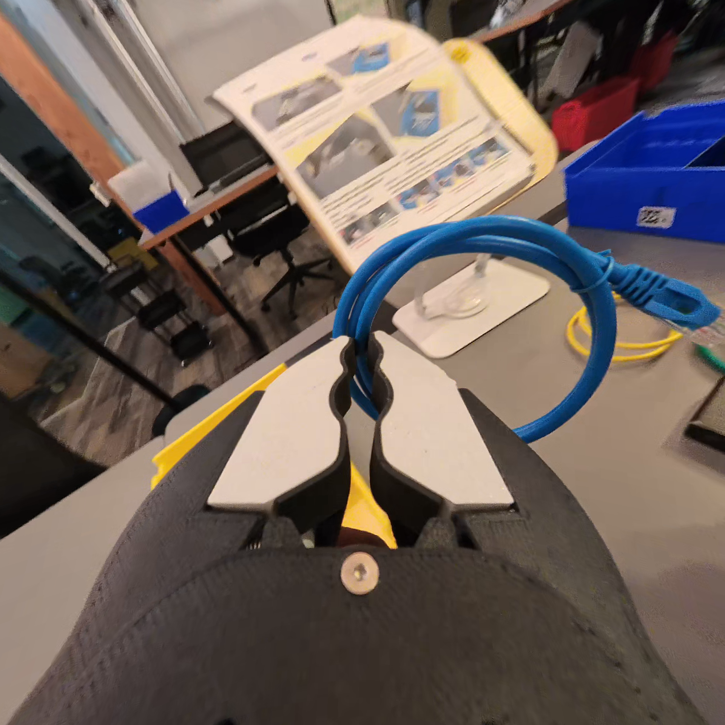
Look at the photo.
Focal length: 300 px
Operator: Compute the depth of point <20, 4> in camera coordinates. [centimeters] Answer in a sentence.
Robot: From the lens, point <20, 4> is about 224.5 cm away.
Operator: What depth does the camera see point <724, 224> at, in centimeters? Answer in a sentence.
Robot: Measured from the camera, point <724, 224> is 40.0 cm away.
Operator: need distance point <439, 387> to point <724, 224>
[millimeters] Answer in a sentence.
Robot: The straight-line distance between point <439, 387> and point <724, 224> is 578 mm.
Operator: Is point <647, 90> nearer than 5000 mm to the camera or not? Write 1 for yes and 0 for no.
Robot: 1
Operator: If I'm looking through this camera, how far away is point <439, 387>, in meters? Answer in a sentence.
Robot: The camera is separated from point <439, 387> by 0.095 m.
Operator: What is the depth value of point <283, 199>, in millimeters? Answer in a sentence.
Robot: The depth of point <283, 199> is 2111 mm.
